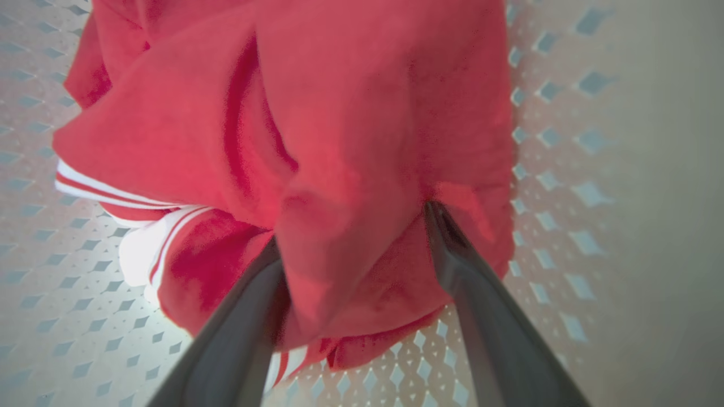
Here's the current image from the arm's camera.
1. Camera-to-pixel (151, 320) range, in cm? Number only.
14.0
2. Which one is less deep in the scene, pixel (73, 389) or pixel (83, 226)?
pixel (73, 389)
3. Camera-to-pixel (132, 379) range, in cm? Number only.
12.0
